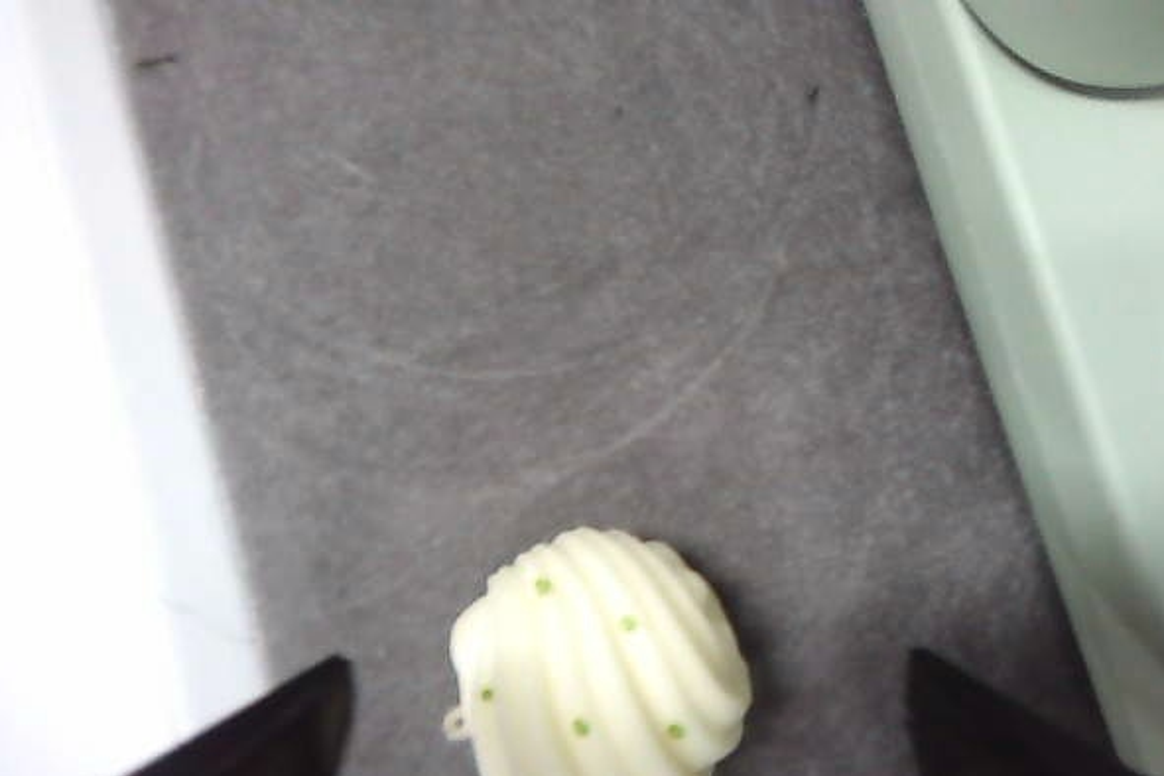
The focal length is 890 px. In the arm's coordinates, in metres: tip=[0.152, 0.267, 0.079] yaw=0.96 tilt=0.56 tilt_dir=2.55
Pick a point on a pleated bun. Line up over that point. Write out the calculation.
Pleated bun: pixel (603, 694)
Going straight down, the gripper lands at: (636, 674)
Error right in the image: about -0.006 m
Error up in the image: about -0.003 m
Image right, in the arm's axes = (cos(yaw), sin(yaw)) = (cos(0.96), sin(0.96)) = (0.574, 0.819)
Image up, in the arm's axes = (-sin(yaw), cos(yaw)) = (-0.819, 0.574)
Move = error right * image right + error up * image up = -0.006 * (0.574, 0.819) + (-0.003) * (-0.819, 0.574) = (-0.001, -0.007) m
New position = tip + move = (0.152, 0.267) + (-0.001, -0.007) = (0.151, 0.260) m
Length of the move = sqrt((-0.001)^2 + (-0.007)^2) = 0.007 m
Lined up before moving (within 0.02 m)? 0.007 < 0.02, so yes
